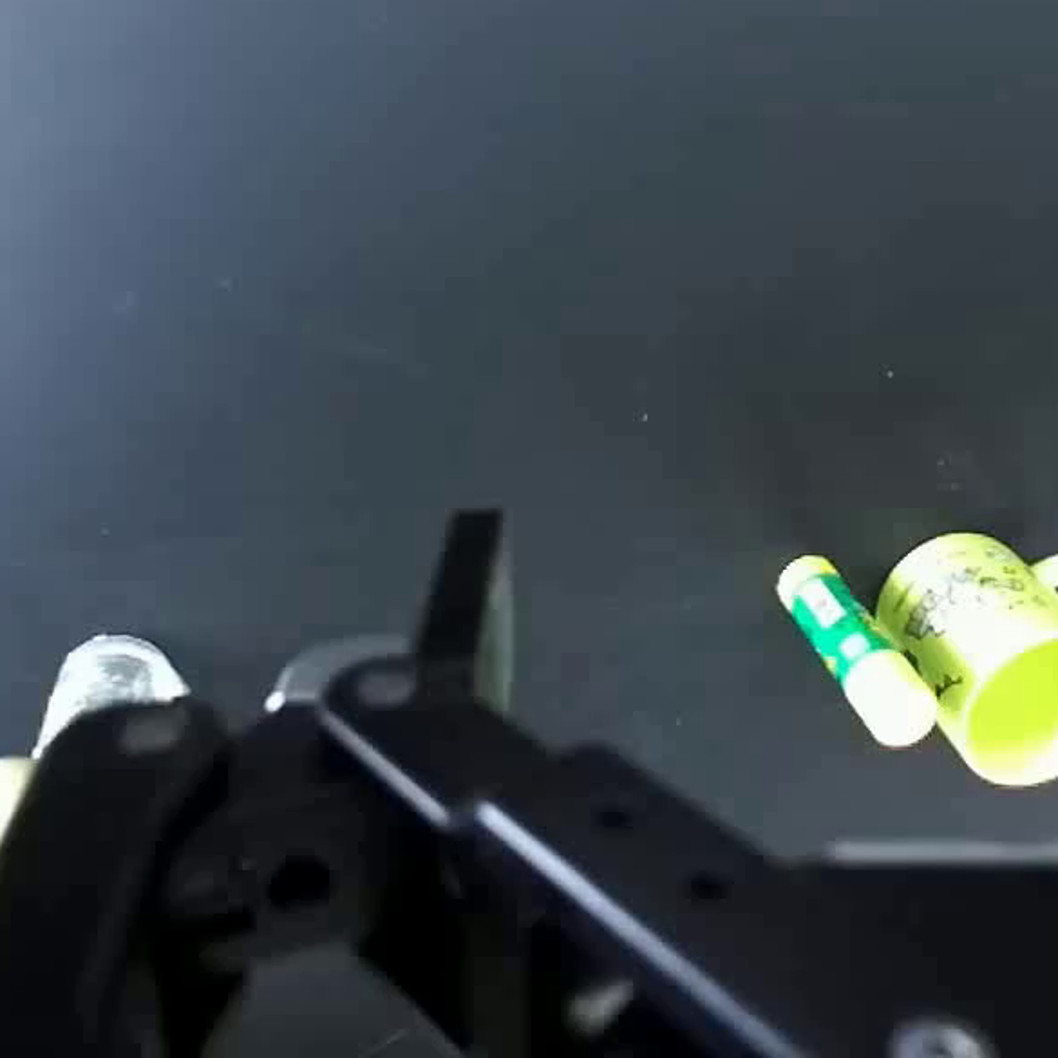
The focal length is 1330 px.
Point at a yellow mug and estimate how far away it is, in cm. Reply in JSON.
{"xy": [1024, 671], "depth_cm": 63.1}
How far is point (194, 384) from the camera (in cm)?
54.2
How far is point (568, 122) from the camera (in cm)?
53.8
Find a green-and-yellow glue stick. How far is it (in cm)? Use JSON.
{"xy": [887, 693], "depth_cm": 58.0}
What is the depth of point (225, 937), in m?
0.109
